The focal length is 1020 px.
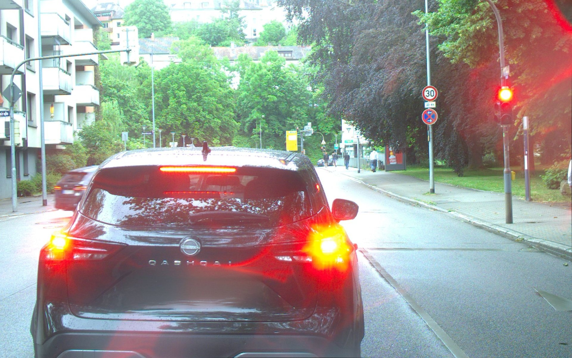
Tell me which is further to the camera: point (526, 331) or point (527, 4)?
point (527, 4)

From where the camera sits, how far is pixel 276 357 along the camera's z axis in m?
5.09

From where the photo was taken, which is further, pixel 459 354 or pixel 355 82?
pixel 355 82

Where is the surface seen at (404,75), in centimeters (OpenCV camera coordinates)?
(595, -488, 5034)

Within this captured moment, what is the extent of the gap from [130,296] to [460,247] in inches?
541

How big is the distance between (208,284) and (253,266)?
0.88 ft

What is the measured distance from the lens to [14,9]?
4382 centimetres

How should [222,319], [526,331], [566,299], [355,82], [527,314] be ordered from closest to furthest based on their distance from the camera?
[222,319], [526,331], [527,314], [566,299], [355,82]

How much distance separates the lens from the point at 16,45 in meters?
39.9

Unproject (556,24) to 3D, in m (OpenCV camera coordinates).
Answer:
(9.29, -5.09, 34.80)

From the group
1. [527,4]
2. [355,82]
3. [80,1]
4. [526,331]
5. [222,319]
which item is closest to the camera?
[222,319]

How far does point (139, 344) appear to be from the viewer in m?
5.16

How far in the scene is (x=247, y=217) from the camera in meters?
5.14

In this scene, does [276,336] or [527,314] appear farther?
[527,314]

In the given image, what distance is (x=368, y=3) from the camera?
210ft

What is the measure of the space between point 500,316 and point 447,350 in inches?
81.3

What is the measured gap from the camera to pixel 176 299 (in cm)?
510

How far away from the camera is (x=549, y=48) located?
3494cm

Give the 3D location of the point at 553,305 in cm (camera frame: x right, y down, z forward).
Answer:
(292, 140, 1105)

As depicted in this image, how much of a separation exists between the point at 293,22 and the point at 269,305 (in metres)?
59.7

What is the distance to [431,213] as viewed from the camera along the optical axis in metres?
28.9

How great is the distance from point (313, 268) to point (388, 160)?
74742mm

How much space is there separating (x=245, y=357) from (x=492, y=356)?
3.67 meters
